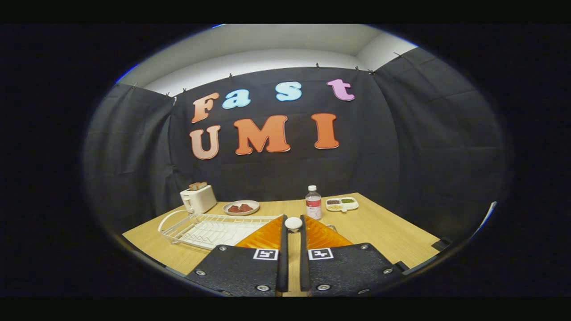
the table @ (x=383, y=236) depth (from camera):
357 mm.
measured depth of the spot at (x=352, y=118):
825 mm.
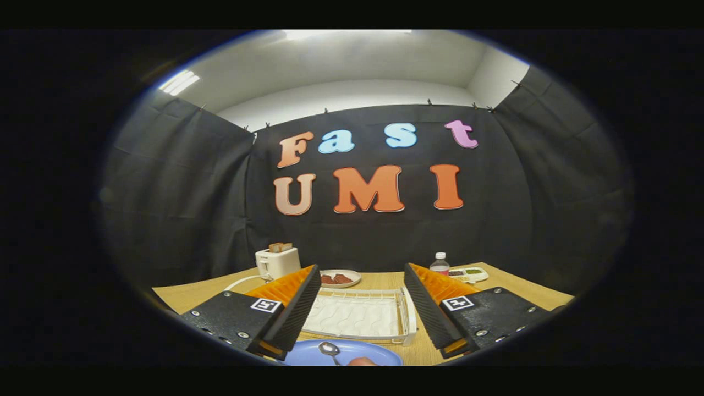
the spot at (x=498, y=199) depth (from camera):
725 mm.
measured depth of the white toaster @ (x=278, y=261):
597 mm.
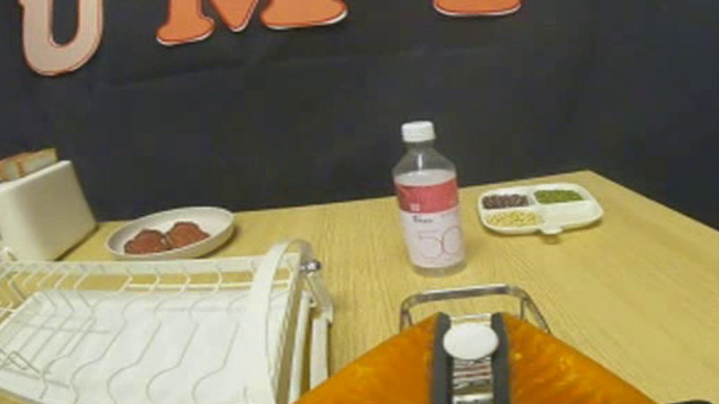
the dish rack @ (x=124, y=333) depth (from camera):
385 mm.
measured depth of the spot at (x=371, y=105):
727 mm.
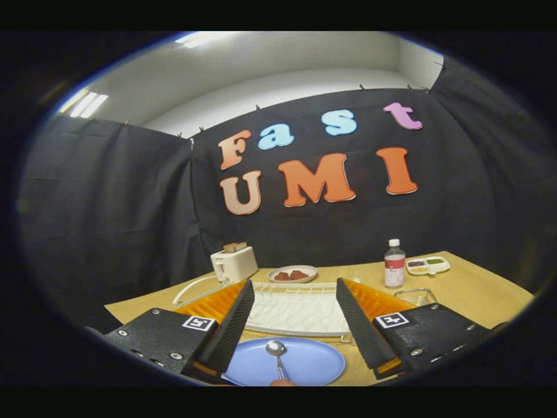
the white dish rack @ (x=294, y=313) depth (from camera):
416 mm.
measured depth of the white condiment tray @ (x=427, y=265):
483 mm.
